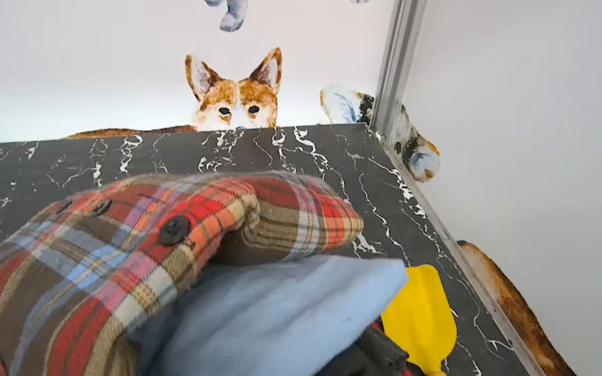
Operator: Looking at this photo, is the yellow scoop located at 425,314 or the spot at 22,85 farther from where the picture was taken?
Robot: the spot at 22,85
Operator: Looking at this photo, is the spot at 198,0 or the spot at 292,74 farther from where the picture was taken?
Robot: the spot at 292,74
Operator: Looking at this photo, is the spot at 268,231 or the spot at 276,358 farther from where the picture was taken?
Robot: the spot at 268,231
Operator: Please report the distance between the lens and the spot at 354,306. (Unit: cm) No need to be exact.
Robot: 15 centimetres
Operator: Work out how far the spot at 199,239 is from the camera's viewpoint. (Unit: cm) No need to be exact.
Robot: 13 centimetres
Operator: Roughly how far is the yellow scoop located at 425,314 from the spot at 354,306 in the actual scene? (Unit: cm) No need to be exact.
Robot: 21 centimetres
